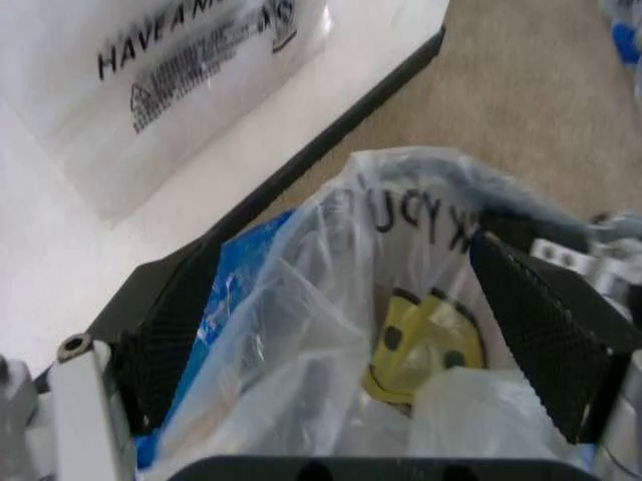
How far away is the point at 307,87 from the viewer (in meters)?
0.498

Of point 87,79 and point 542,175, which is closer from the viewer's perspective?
point 87,79

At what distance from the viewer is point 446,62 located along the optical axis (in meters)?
0.749

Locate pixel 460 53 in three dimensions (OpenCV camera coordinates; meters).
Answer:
(0.336, -0.336, 0.760)

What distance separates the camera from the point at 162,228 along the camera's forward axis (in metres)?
0.450

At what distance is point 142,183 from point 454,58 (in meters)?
0.709

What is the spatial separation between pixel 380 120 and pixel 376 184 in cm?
50.9

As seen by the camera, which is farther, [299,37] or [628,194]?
[628,194]

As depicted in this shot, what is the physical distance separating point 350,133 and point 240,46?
1.195 ft

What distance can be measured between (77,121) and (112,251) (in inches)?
7.30

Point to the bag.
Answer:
[332,331]

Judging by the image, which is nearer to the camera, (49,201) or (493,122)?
(49,201)

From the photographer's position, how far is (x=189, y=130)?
0.347 metres

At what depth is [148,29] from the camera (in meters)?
0.260

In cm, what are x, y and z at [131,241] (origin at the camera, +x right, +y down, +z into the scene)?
(-24.5, -0.2, 42.4)

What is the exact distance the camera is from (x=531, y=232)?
21.6cm

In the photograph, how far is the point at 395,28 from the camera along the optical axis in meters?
0.575

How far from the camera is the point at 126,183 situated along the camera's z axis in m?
0.325
